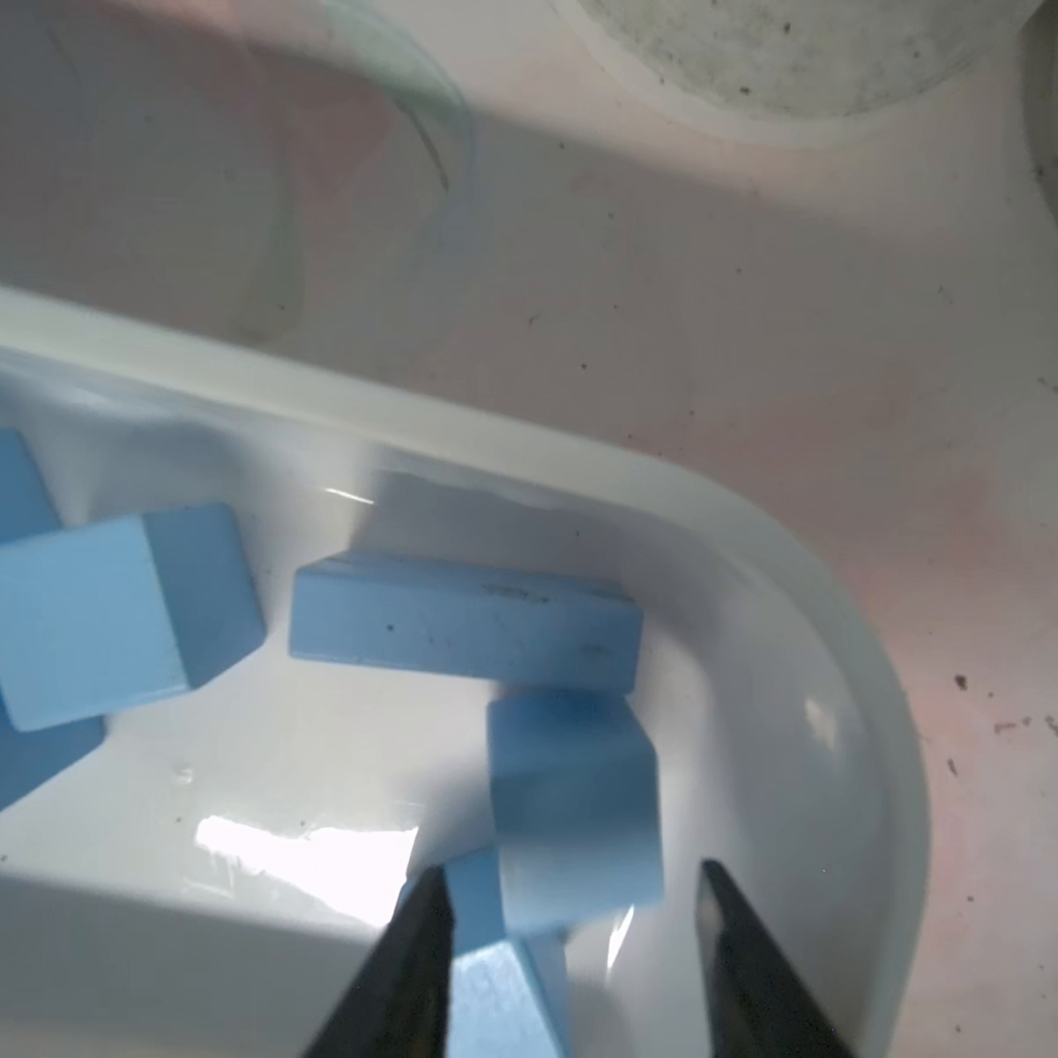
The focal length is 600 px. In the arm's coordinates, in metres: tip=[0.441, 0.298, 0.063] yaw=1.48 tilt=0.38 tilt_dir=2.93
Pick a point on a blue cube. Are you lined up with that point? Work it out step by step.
Blue cube: pixel (502, 994)
Going straight down, the gripper lands at: (559, 845)
Gap right in the image ≈ -0.011 m
Gap up in the image ≈ -0.026 m
Image right, in the arm's axes = (cos(yaw), sin(yaw)) = (cos(1.48), sin(1.48)) = (0.091, 0.996)
Image up, in the arm's axes = (-sin(yaw), cos(yaw)) = (-0.996, 0.091)
Move = gap right × image right + gap up × image up = -0.011 × (0.091, 0.996) + (-0.026) × (-0.996, 0.091) = (0.025, -0.013) m
Target = tip + move = (0.441, 0.298) + (0.025, -0.013) = (0.466, 0.285) m
Distance to move = √(0.025² + (-0.013)²) = 0.028 m
Lined up (within 0.02 m)? 0.028 ≥ 0.02, so no
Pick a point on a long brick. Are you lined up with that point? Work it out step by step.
Long brick: pixel (465, 622)
Going straight down, the gripper lands at: (559, 845)
Gap right in the image ≈ -0.017 m
Gap up in the image ≈ 0.039 m
Image right, in the arm's axes = (cos(yaw), sin(yaw)) = (cos(1.48), sin(1.48)) = (0.091, 0.996)
Image up, in the arm's axes = (-sin(yaw), cos(yaw)) = (-0.996, 0.091)
Move = gap right × image right + gap up × image up = -0.017 × (0.091, 0.996) + 0.039 × (-0.996, 0.091) = (-0.040, -0.013) m
Target = tip + move = (0.441, 0.298) + (-0.040, -0.013) = (0.401, 0.285) m
Distance to move = √((-0.040)² + (-0.013)²) = 0.042 m
Lined up (within 0.02 m)? 0.042 ≥ 0.02, so no
